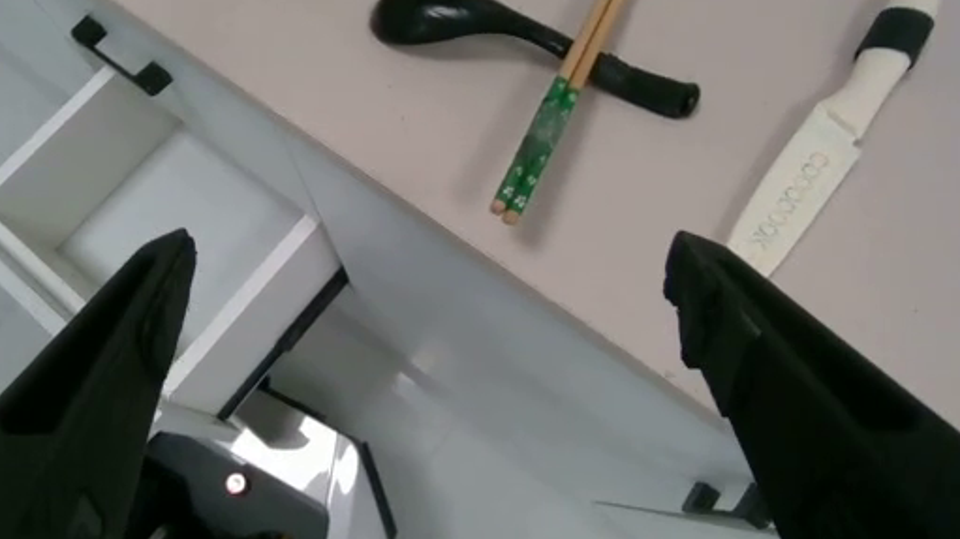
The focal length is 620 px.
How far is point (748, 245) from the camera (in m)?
0.268
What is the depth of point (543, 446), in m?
0.782
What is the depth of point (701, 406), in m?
0.256
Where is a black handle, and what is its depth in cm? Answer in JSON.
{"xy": [154, 77], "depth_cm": 48.3}
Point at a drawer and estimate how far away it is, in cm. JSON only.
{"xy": [117, 179], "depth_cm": 77.2}
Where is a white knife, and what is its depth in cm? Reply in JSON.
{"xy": [814, 162], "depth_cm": 27.7}
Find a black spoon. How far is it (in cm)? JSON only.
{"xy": [429, 10], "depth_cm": 30.8}
